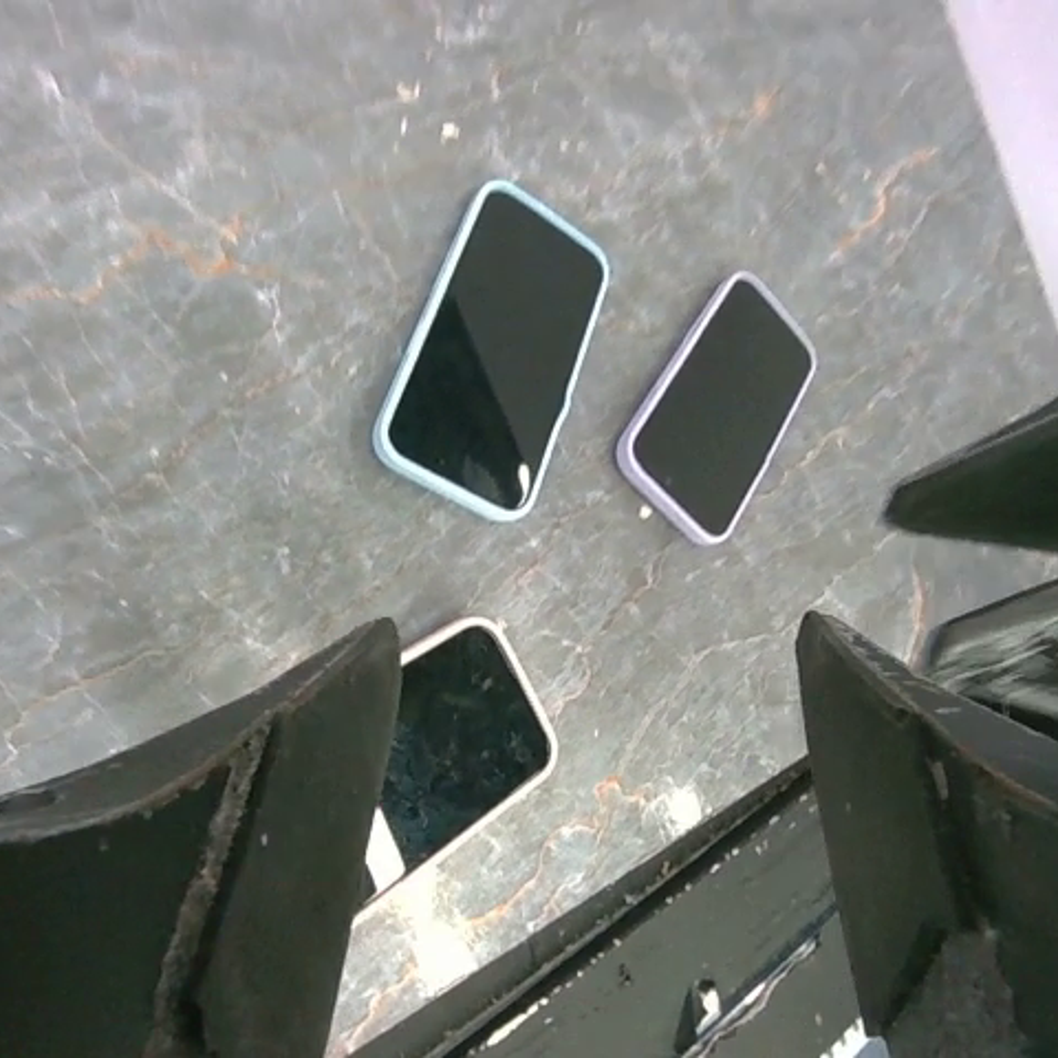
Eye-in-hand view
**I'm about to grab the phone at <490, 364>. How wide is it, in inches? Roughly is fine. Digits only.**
3

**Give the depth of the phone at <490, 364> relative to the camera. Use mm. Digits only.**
380

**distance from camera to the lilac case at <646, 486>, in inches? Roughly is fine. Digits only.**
17

